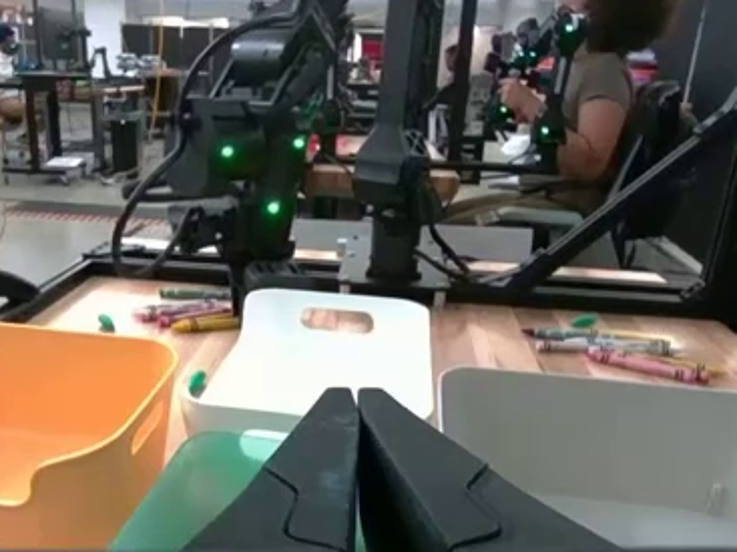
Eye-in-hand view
(1) With 12 o'clock as straight ahead, which is closer to the direction of the white bin located at (667, 464) for a viewer in front of the camera looking back at it: 3 o'clock or 9 o'clock?
Solution: 9 o'clock
(2) Which side of the image centre is crowded by the white bin located at (667, 464), right or left?
Solution: right
